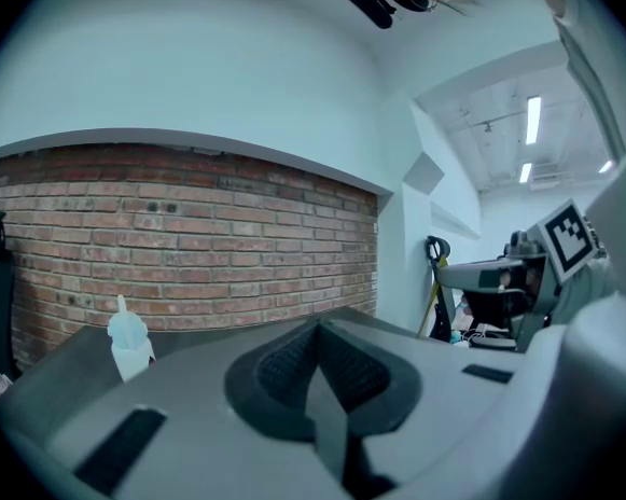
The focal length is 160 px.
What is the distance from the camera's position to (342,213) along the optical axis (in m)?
0.84

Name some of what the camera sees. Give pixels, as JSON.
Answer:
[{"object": "bottle", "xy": [129, 336]}]

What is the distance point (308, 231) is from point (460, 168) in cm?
320.2

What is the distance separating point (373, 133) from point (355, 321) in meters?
1.03

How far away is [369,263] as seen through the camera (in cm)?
94.2

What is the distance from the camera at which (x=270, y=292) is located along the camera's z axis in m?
0.65

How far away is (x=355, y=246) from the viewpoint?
0.88 meters

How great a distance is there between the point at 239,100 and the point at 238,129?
13.6 cm

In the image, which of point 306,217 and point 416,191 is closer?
point 306,217

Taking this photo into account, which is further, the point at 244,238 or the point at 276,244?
the point at 276,244

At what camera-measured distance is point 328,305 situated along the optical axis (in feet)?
2.61

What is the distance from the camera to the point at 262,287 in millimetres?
632

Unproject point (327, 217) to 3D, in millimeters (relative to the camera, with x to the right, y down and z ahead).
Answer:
(69, -162, 788)

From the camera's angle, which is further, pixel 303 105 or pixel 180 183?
pixel 303 105

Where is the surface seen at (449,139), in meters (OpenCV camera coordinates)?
(2.313, -1.855, 1.883)

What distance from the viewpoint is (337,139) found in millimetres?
653

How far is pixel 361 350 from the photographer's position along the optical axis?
0.230 ft

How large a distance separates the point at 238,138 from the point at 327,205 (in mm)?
489
